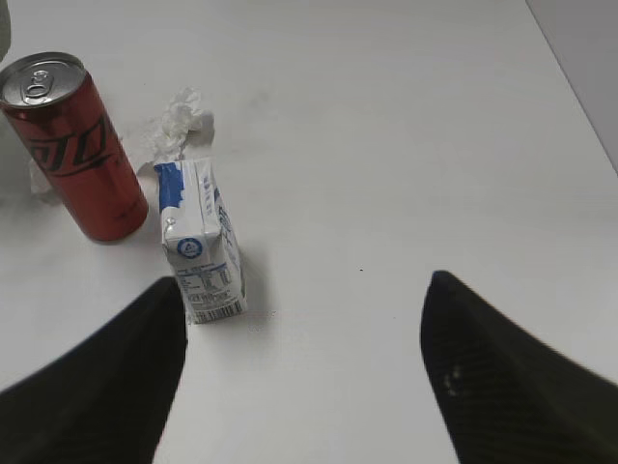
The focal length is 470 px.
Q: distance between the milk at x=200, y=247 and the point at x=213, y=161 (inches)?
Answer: Around 7.3 in.
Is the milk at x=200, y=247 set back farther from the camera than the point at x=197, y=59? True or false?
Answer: False.
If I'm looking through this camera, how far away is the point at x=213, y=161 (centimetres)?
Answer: The camera is 43.3 cm from the point at x=213, y=161.
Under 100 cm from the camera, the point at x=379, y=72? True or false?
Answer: True.
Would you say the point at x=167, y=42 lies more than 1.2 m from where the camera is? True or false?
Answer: False.
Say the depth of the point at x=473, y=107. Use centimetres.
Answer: Maybe 47.3 cm.
